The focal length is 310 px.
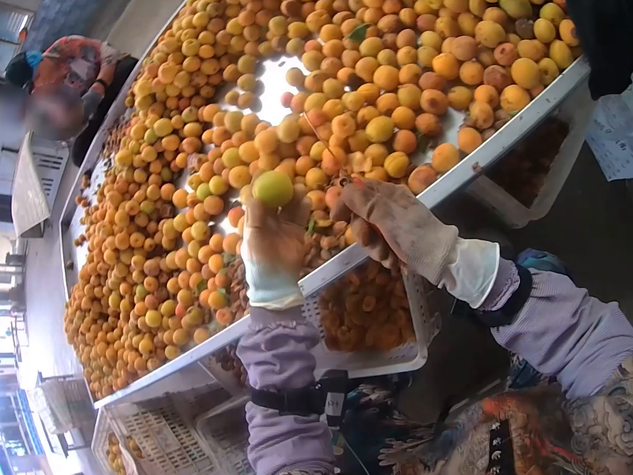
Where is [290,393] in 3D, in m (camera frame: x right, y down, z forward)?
(-0.026, 0.179, 0.322)

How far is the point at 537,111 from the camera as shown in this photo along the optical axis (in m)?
0.300

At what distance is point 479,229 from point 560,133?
359 mm

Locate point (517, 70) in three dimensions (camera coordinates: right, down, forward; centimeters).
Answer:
(28.1, -22.0, 30.9)

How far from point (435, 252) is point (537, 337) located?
146 mm

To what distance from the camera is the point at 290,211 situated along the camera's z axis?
0.395m

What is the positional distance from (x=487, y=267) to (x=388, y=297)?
49.2 cm

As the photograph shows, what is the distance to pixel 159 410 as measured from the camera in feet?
2.805

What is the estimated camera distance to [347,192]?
0.907 ft

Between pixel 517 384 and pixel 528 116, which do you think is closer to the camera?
pixel 528 116

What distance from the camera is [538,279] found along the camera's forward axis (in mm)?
245

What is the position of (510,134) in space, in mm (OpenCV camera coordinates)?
(251, -126, 322)

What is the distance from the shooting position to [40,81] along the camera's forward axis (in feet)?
2.501

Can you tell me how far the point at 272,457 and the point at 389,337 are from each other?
485mm

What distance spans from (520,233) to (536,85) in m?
0.466

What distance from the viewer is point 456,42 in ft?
1.156

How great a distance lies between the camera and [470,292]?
0.853ft

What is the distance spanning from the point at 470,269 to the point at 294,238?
0.217 meters

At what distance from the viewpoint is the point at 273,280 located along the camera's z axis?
347 millimetres
